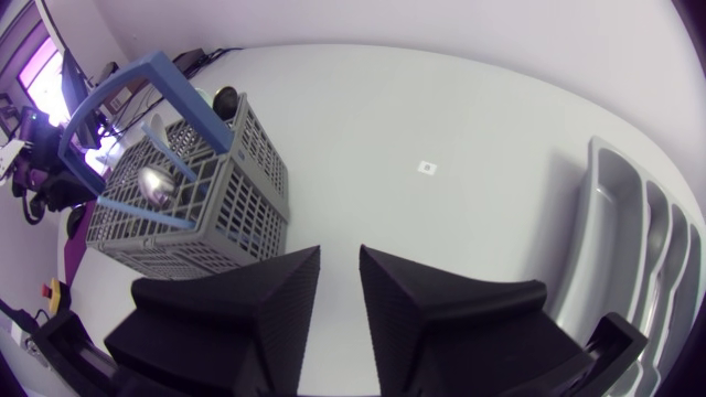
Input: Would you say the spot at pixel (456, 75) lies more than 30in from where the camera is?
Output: No.
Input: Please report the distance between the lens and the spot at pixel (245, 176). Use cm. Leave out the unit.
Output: 19.2
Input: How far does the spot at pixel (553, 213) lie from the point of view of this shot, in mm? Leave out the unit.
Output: 188
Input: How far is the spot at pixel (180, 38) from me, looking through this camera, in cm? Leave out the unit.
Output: 78.5
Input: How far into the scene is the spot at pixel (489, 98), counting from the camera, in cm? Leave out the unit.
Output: 29.5
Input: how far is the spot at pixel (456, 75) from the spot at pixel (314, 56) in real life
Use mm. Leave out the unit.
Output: 292
